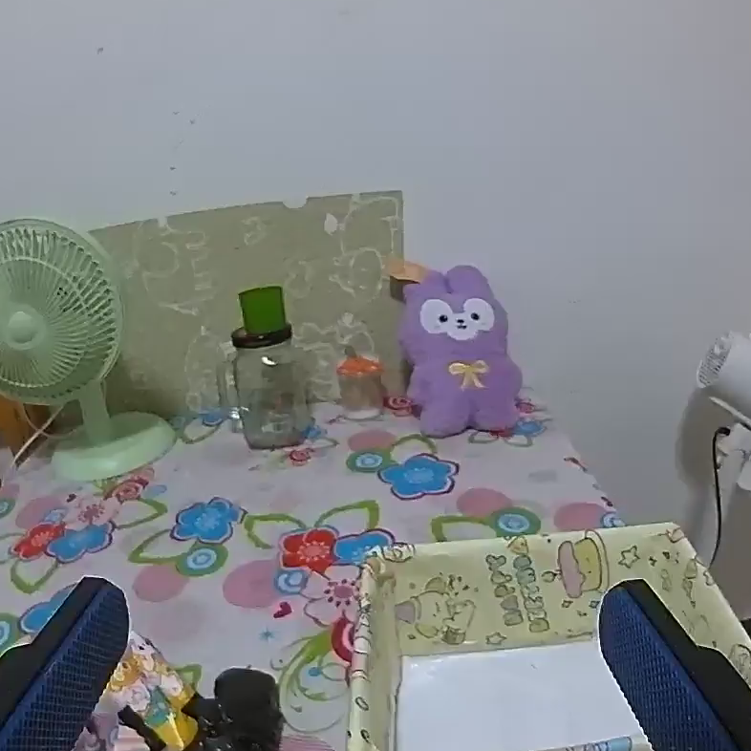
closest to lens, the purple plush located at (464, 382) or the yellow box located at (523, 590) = The yellow box.
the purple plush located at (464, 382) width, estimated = 12 centimetres.
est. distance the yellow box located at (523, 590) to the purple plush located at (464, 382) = 37 centimetres.
